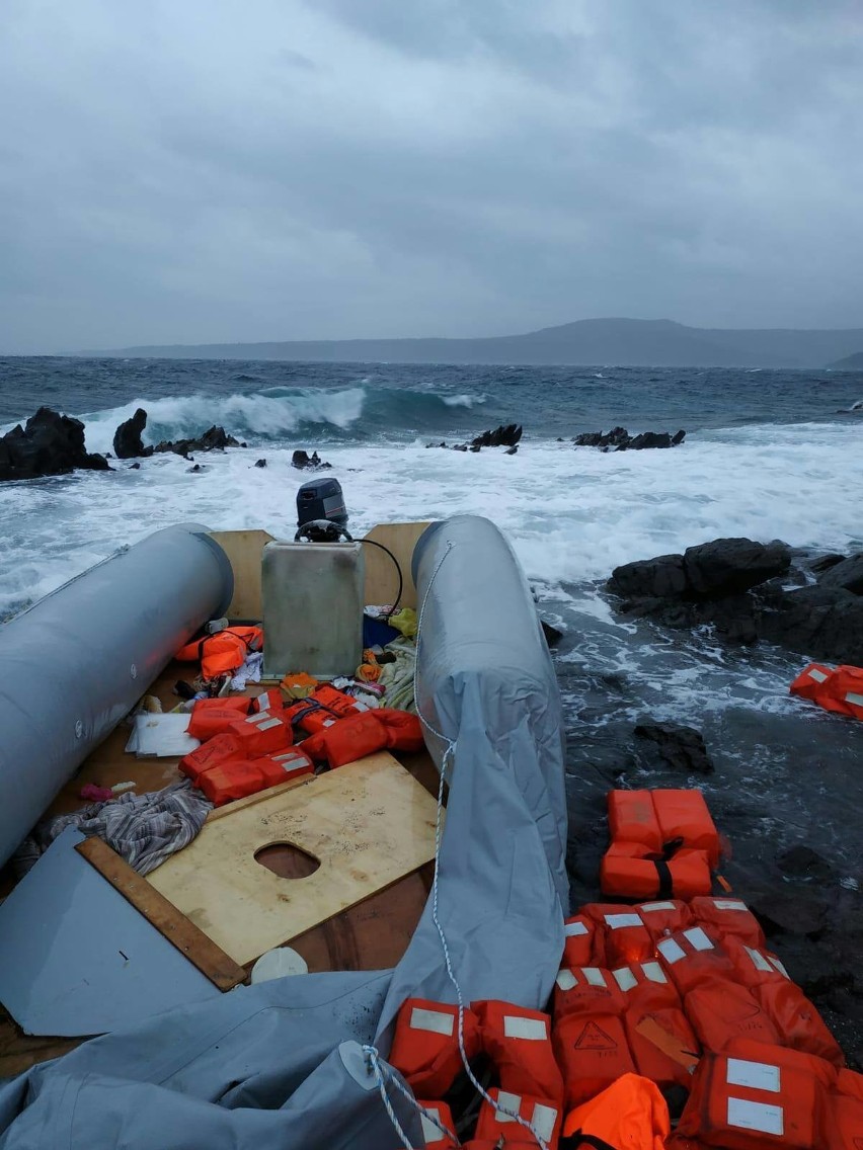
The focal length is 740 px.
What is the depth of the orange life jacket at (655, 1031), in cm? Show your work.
Edge pixels: (636, 963), (676, 1085)
Real span ~ 39.2 cm
Span in the image = sqrt((676 - 636)**2 + (1085 - 963)**2) = 128 px
Depth = focal length * real span / span in the image = 740 * 39.2 / 128 = 226.6 cm
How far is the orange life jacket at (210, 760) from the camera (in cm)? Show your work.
Edge pixels: (182, 773), (239, 740)
Real span ~ 31.2 cm
Span in the image = sqrt((239 - 182)**2 + (773 - 740)**2) = 66 px
Depth = focal length * real span / span in the image = 740 * 31.2 / 66 = 349.8 cm
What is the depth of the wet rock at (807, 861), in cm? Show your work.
Edge pixels: (776, 862), (830, 867)
Real span ~ 27.9 cm
Span in the image = sqrt((830 - 776)**2 + (867 - 862)**2) = 54 px
Depth = focal length * real span / span in the image = 740 * 27.9 / 54 = 382.3 cm
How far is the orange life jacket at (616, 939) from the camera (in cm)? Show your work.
Edge pixels: (604, 903), (633, 963)
Real span ~ 24.0 cm
Span in the image = sqrt((633 - 604)**2 + (963 - 903)**2) = 67 px
Depth = focal length * real span / span in the image = 740 * 24.0 / 67 = 265.1 cm
